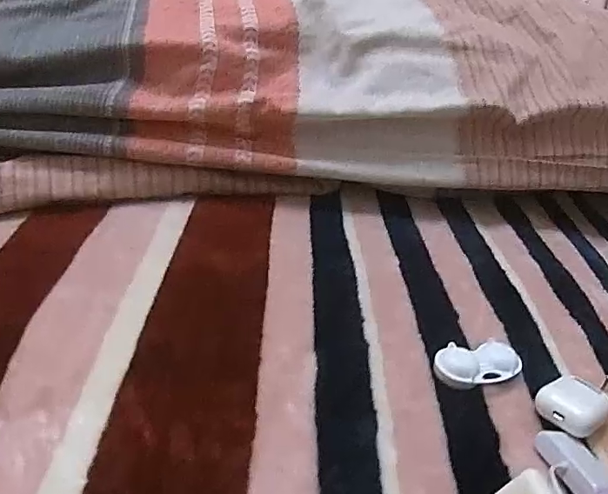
The distance from the camera to the spot at (324, 262) is 0.418 metres.
The picture puts the spot at (245, 354) at a depth of 0.307 metres.
A string stretched from the spot at (356, 8) to the spot at (488, 250) would measure 0.293 metres.
